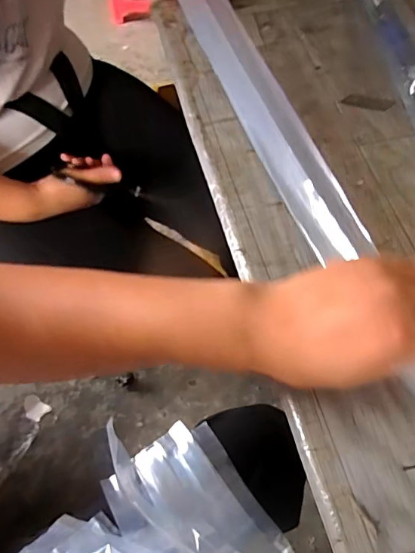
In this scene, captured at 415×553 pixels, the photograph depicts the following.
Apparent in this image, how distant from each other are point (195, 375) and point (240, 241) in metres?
0.798

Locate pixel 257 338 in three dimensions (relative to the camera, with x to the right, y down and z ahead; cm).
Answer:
(2.8, 3.5, 25.2)

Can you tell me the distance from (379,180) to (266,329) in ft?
0.723

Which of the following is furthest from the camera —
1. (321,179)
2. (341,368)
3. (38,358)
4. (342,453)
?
(321,179)

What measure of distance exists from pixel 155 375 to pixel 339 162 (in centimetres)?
84.8

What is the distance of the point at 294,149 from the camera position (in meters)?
0.379

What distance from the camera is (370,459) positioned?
0.257m

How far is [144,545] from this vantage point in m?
0.381

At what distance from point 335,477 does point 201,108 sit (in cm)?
35.7

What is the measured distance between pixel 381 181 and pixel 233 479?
31.3cm

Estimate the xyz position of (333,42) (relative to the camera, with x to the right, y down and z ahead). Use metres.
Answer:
(0.134, -0.231, 0.525)

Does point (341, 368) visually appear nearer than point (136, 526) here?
Yes

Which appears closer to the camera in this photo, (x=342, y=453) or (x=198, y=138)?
(x=342, y=453)

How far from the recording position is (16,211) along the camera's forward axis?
2.114 ft

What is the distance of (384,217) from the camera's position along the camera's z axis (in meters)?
0.382

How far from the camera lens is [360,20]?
1.778 feet

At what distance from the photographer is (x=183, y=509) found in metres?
0.412

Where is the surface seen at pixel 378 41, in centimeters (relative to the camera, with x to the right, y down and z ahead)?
(17.0, -22.0, 49.1)

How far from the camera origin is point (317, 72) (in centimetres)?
49.6

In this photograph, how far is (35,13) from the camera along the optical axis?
65.7 cm

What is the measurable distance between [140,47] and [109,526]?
1.768 meters

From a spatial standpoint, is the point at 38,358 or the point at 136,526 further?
the point at 136,526

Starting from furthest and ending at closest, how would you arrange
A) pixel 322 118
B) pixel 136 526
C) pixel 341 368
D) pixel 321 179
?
pixel 322 118
pixel 136 526
pixel 321 179
pixel 341 368
